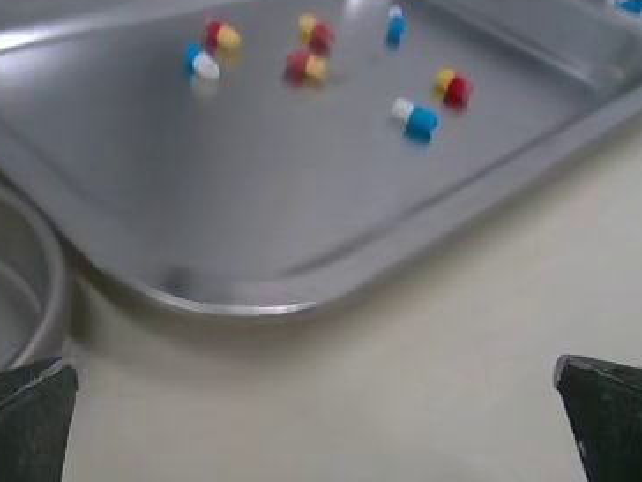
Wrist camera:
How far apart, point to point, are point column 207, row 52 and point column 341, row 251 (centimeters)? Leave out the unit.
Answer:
13.3
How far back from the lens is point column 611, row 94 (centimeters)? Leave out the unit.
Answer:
33.5
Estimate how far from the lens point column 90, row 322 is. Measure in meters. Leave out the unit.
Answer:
0.172
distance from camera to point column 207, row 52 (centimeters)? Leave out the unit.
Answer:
30.3
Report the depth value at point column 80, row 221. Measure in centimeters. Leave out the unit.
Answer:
16.8
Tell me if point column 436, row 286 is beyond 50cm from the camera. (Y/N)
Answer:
N
